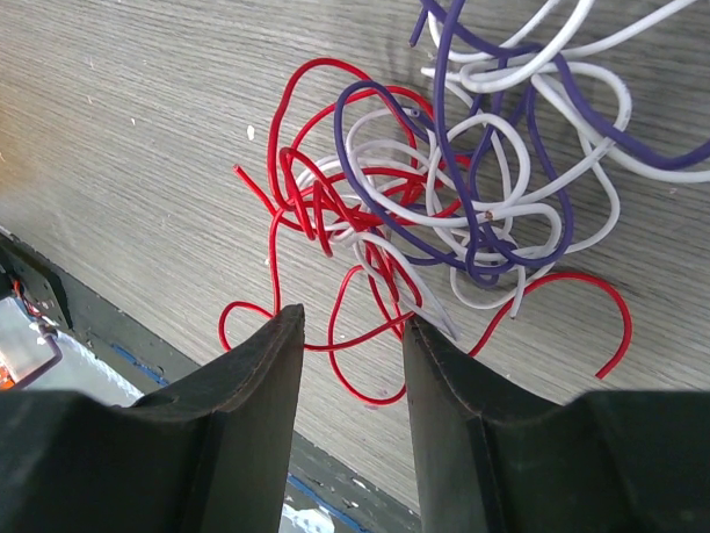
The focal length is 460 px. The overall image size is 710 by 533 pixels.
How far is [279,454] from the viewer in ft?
0.35

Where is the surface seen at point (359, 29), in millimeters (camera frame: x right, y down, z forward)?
(1, -69, 131)

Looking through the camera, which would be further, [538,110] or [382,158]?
[382,158]

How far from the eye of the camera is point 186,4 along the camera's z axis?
0.16 meters

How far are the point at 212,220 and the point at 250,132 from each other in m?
0.06

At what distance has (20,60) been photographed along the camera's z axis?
0.827ft

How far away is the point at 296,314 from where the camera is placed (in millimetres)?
137

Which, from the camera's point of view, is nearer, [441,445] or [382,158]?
[441,445]

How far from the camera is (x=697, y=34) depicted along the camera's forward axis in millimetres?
91

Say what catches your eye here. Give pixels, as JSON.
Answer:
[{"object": "cables", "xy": [453, 207]}]

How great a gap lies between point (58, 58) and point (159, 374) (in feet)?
0.80

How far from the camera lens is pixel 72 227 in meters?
0.33

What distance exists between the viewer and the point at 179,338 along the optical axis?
0.32 metres

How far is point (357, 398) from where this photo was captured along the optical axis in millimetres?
228

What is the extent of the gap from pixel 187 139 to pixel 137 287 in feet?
0.50

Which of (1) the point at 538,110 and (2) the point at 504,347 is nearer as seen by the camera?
(1) the point at 538,110

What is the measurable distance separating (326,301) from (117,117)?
14.0cm

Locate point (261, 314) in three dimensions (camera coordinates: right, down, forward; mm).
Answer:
(-49, 25, 239)
